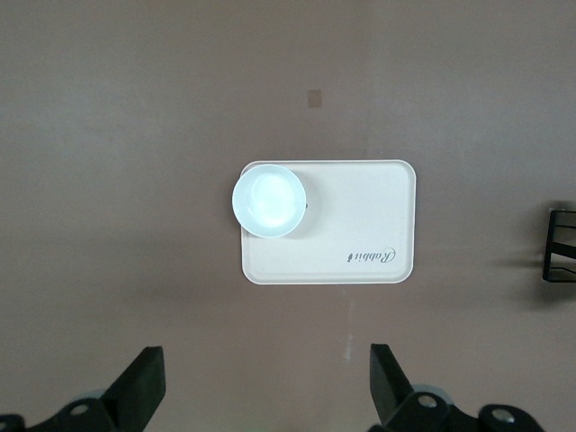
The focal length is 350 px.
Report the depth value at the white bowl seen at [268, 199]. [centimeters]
~59.5 centimeters.
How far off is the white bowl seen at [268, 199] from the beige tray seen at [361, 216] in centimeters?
~16.7 centimeters.
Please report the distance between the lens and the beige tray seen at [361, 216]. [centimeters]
~61.9 centimeters.
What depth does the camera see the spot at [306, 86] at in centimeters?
~59.2 centimeters.
